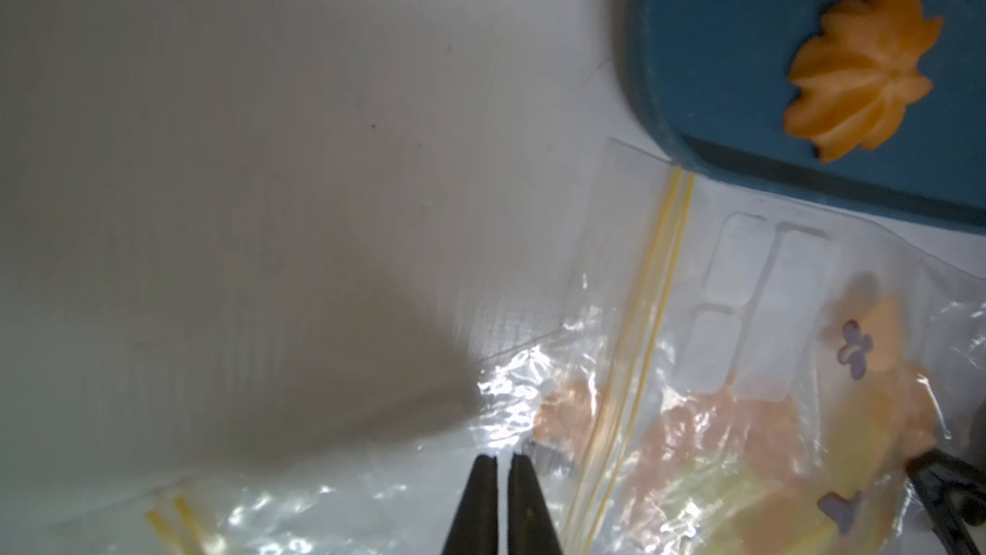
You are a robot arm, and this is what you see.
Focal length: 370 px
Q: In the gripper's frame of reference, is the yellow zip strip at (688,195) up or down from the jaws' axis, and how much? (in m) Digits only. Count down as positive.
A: -0.056
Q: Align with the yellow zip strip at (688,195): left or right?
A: right
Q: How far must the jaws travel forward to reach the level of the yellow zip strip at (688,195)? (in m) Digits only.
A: 0.042
